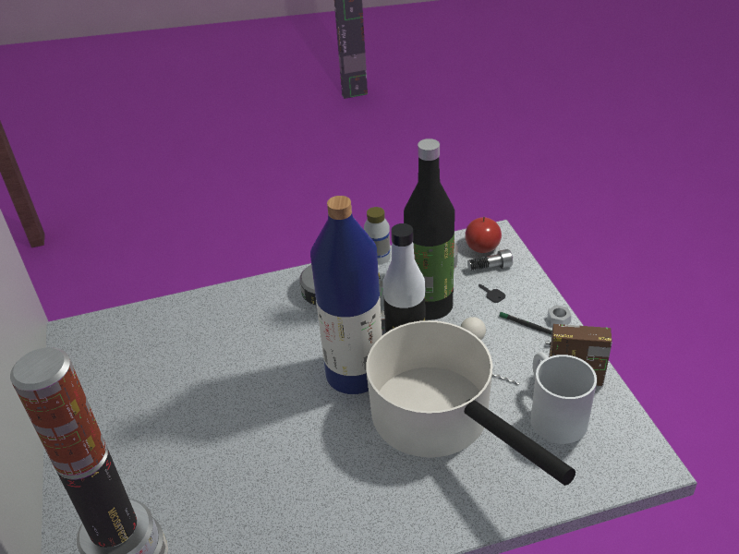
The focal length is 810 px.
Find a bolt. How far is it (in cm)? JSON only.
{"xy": [492, 260], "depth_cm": 136.3}
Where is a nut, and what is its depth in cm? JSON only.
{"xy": [560, 312], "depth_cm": 128.0}
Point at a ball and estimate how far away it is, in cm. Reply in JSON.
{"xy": [475, 326], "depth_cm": 122.4}
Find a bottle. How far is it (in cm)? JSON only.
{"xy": [379, 233], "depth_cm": 136.3}
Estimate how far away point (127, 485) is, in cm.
108.2
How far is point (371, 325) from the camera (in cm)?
111.1
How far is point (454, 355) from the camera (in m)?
1.180
